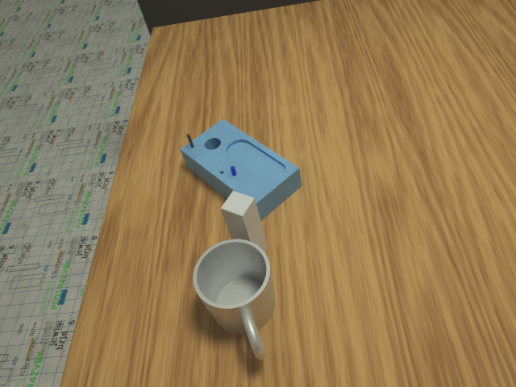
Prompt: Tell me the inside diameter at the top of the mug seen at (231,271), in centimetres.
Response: 6.7

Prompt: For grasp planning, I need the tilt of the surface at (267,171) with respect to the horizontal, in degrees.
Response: 0

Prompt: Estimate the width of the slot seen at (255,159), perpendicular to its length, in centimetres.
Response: 3.4

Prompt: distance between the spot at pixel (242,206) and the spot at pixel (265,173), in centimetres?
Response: 11.9

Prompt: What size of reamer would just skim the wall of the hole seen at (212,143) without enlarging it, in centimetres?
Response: 2.3

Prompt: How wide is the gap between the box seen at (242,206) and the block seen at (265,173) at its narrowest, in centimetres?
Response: 2.7

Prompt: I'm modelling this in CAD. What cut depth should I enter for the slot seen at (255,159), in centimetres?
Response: 0.5

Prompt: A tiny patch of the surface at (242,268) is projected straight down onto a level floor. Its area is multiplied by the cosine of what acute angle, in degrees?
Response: 86

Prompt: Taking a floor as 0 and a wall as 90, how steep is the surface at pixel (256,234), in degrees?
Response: 90

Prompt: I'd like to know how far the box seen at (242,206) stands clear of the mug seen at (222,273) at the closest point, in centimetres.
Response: 1.1

